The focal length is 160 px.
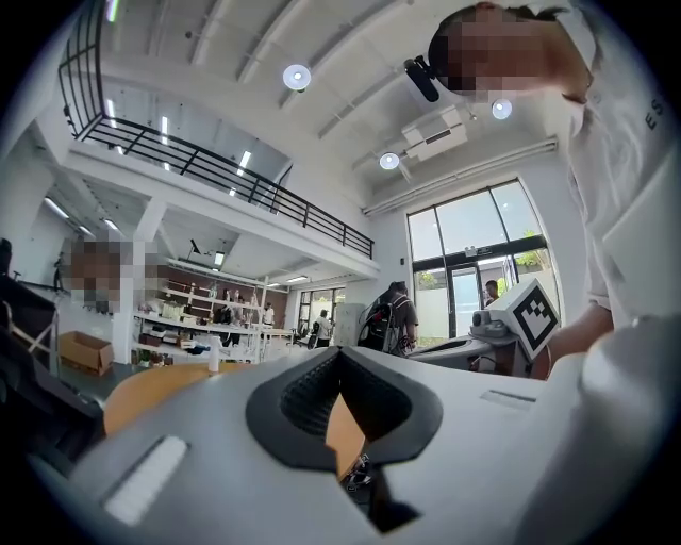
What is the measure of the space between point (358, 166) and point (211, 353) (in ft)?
18.210

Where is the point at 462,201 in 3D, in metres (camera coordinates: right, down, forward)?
(3.460, -1.954, 3.722)

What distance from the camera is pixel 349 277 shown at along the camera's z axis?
5.584 m

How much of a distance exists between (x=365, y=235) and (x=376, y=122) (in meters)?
3.345

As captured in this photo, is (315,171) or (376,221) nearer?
(315,171)

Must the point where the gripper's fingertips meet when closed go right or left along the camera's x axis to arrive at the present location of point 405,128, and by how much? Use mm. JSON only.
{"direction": "right", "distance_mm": 1521}

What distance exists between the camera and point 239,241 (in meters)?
3.028

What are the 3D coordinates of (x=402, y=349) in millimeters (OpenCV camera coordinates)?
(538, 687, 1257)

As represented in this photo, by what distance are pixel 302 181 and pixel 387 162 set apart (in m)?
2.264

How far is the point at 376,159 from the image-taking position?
4.291 meters

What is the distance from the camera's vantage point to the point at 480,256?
3195 mm

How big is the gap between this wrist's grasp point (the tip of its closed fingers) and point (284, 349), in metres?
5.864

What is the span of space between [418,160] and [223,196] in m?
5.097

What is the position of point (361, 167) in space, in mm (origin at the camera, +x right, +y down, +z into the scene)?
(673, -3327, 4662)

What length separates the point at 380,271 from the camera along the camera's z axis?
4887 millimetres

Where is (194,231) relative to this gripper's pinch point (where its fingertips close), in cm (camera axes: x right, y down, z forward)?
(-324.7, -91.6, 267.7)

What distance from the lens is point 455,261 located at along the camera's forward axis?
3.615 meters

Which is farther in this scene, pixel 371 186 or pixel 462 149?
pixel 371 186

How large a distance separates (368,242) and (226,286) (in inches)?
222.68

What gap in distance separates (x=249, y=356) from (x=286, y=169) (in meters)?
4.688

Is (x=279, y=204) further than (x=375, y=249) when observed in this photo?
No

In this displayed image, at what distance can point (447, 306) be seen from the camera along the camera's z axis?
138.64 inches

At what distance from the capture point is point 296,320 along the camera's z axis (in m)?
5.799

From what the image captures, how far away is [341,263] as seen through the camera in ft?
12.670

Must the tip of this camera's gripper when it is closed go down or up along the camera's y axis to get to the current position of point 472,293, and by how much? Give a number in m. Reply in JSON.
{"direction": "down", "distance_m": 0.497}
